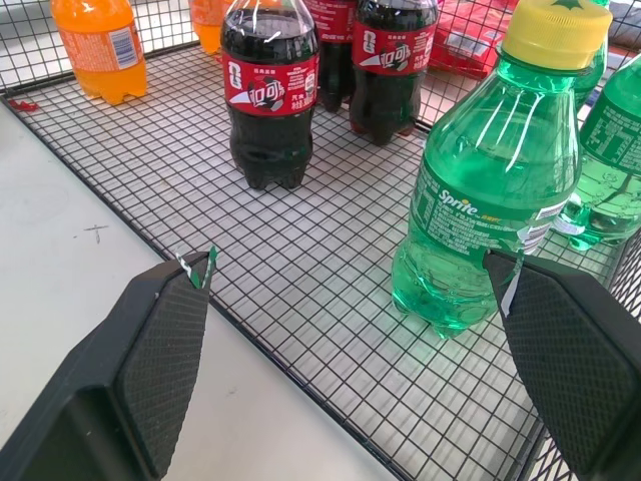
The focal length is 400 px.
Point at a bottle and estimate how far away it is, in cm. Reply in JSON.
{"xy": [499, 169], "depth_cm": 14.6}
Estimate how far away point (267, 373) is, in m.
0.21
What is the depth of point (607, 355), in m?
0.06
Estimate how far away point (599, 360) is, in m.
0.06
